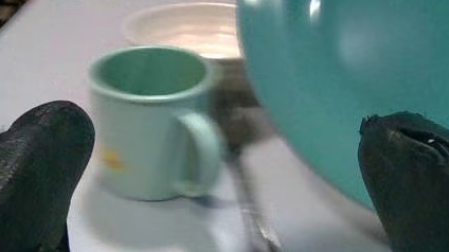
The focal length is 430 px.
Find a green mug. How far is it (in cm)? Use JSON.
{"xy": [160, 145], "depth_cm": 25.5}
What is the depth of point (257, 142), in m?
0.342
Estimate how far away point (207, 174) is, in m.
0.246
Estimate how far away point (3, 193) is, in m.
0.063
